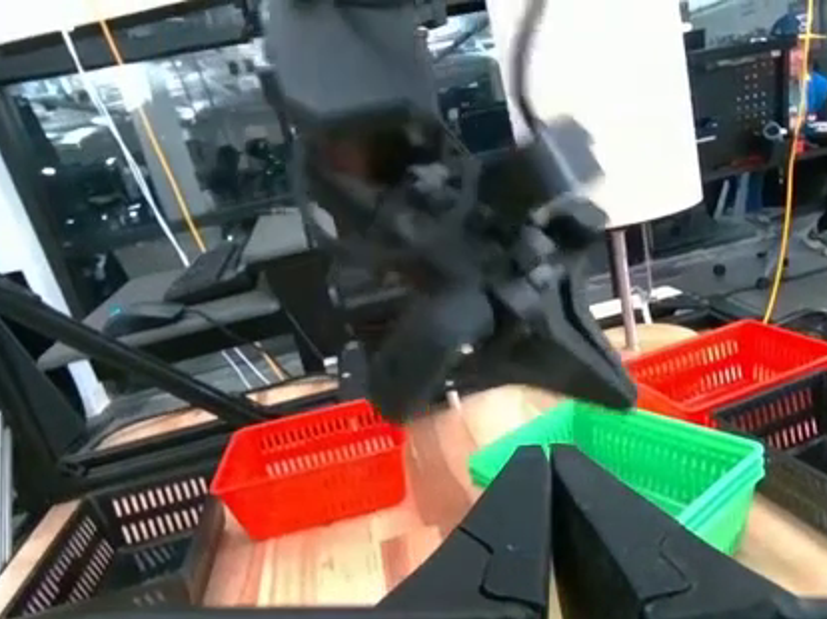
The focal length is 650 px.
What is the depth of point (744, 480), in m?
0.350
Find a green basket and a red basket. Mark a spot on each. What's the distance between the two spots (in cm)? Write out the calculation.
Green basket: at (688, 466), depth ≈ 39.6 cm
Red basket: at (310, 472), depth ≈ 49.2 cm
Offset across the image ≈ 25.9 cm
Depth offset = 49.2 - 39.6 = 9.6 cm
Distance = sqrt(offset across the image^2 + depth offset^2) = sqrt(25.9^2 + 9.6^2) = 27.6 cm
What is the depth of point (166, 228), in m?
3.370
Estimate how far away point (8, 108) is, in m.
3.092
